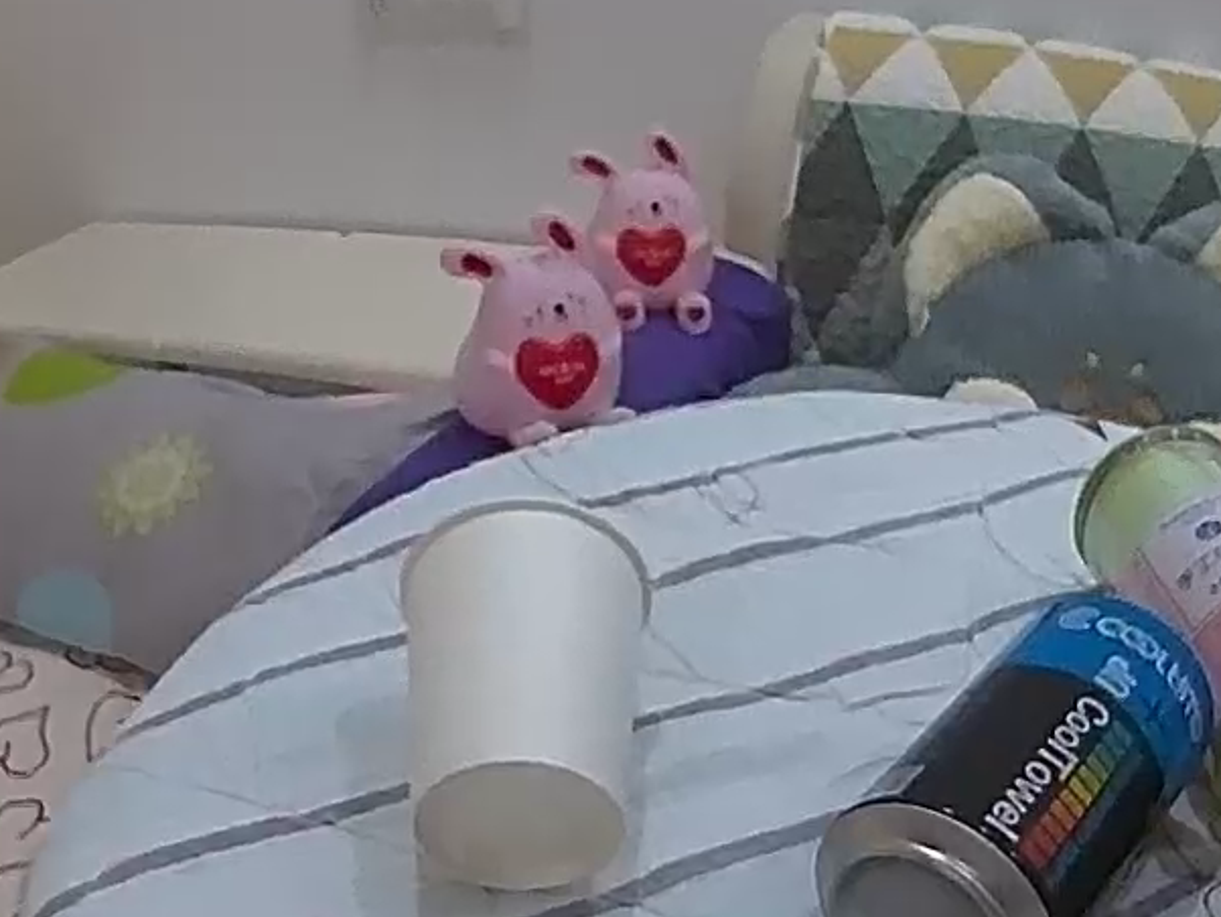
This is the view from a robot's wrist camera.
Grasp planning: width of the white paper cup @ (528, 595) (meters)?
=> It measures about 0.06 m.
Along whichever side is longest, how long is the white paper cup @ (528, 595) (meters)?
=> close to 0.10 m
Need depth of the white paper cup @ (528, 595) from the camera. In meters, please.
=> Around 0.32 m.
